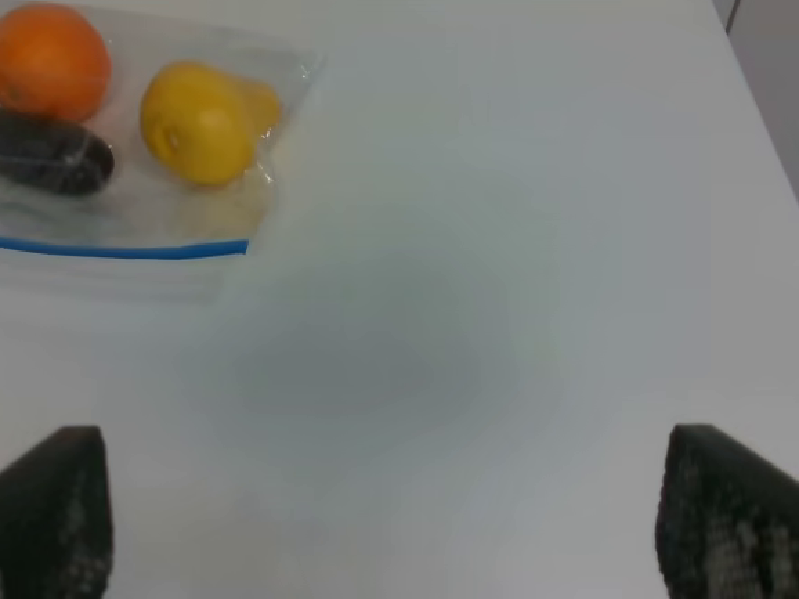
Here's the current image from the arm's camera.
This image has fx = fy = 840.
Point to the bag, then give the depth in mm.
(96, 184), 522 millimeters
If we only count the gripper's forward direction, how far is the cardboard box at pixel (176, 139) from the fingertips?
I can't see the cardboard box here.
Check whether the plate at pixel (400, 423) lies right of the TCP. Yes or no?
This photo doesn't show any plate.
